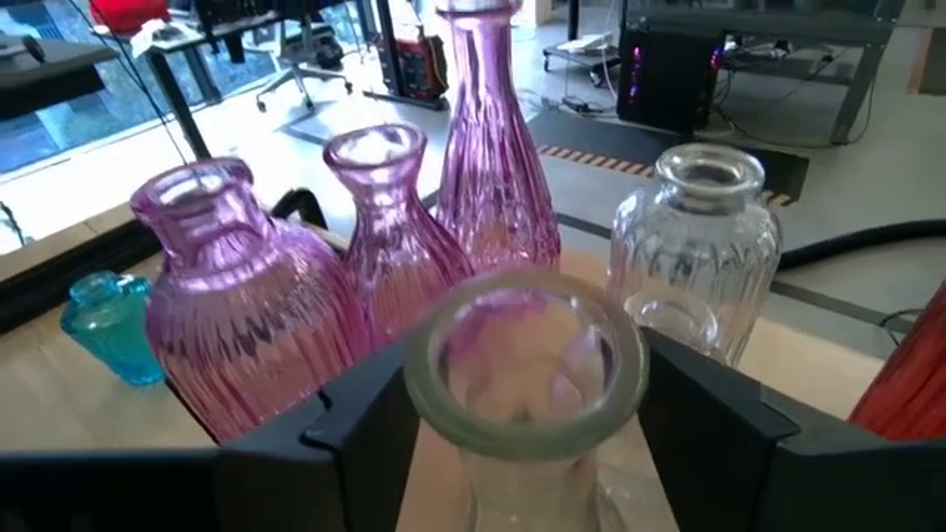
Reading the image from left to right, which do you come to first, the red vase at (x=902, y=407) or the tall pink ribbed vase at (x=494, y=206)?
Answer: the tall pink ribbed vase
Which side of the frame should the arm head for if it wants to avoid the red vase at (x=902, y=407): right or left?
Answer: left
If a photographer sorted just the tall pink ribbed vase at (x=494, y=206) and the red vase at (x=902, y=407) into near and far layers, would the red vase at (x=902, y=407) go in the foreground or the background?
Answer: the foreground
